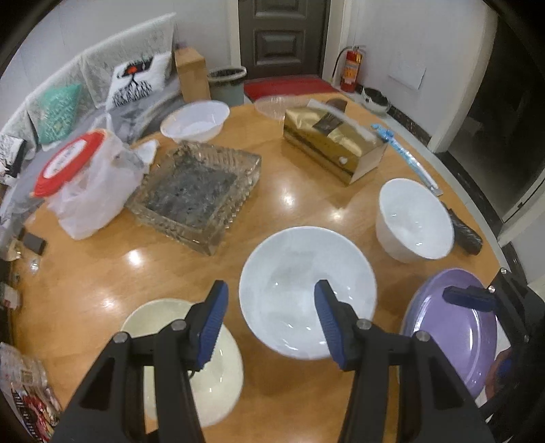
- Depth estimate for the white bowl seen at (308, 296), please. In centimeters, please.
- 21.3 cm
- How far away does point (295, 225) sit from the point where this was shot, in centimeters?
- 27.2 cm
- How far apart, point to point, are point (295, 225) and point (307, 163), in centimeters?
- 12.6 cm
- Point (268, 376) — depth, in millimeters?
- 179 mm
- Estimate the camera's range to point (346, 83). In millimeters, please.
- 1492 mm
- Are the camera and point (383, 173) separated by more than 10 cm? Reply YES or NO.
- YES
